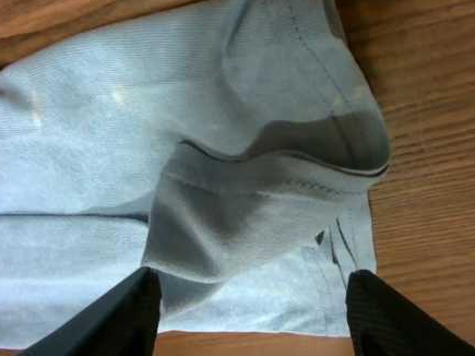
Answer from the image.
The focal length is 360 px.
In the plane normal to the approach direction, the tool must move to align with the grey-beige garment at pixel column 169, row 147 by 3.6 centimetres to the left and 1.2 centimetres up.
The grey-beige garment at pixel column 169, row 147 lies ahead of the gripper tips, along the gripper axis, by 6.8 centimetres.
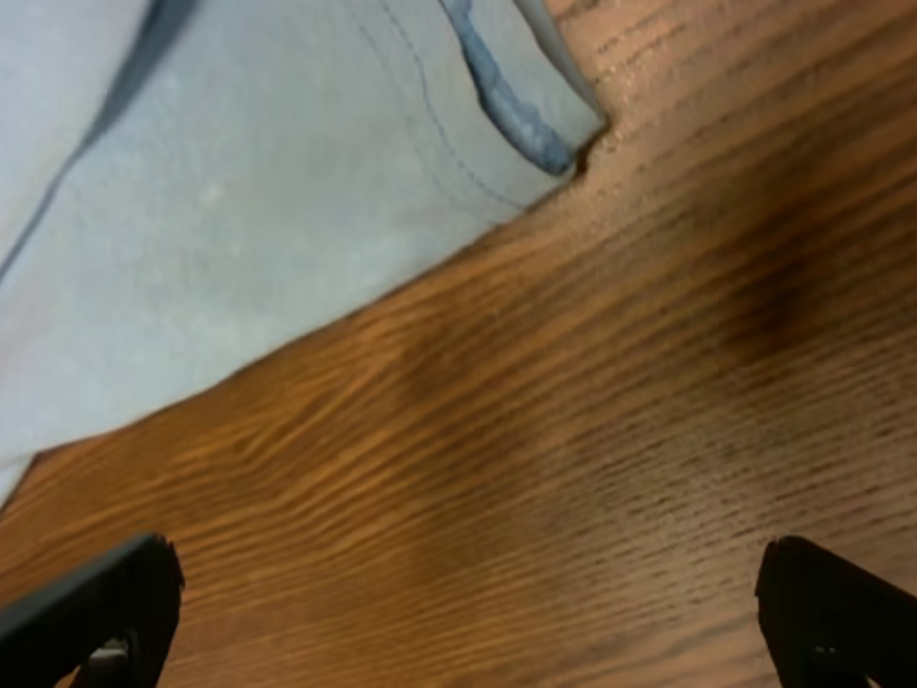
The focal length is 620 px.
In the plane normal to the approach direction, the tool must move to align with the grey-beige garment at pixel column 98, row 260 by 10.5 centimetres to the left and 1.9 centimetres up.
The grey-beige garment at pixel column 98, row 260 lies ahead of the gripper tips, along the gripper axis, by 9.6 centimetres.
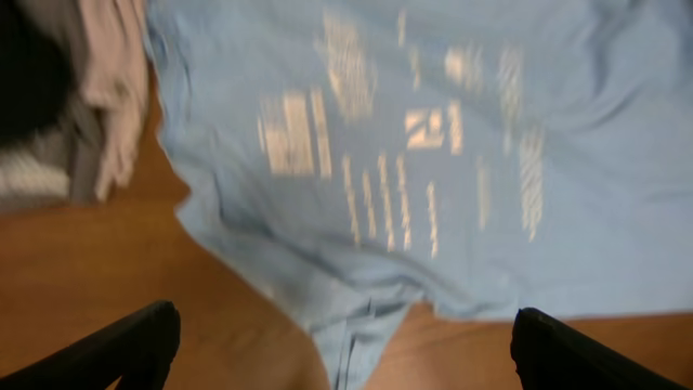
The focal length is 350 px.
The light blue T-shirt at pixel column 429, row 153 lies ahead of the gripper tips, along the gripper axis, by 32.2 centimetres.
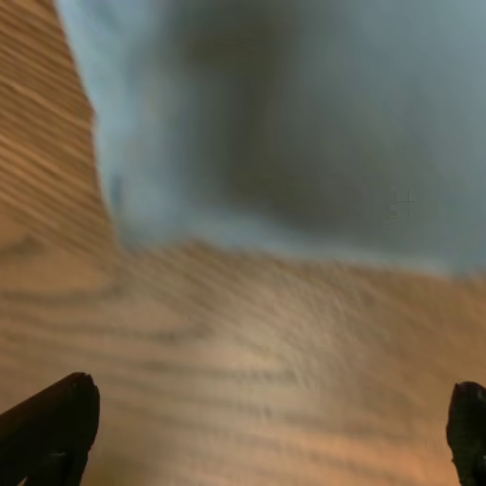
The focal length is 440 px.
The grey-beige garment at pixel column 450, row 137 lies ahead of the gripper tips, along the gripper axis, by 4.5 centimetres.
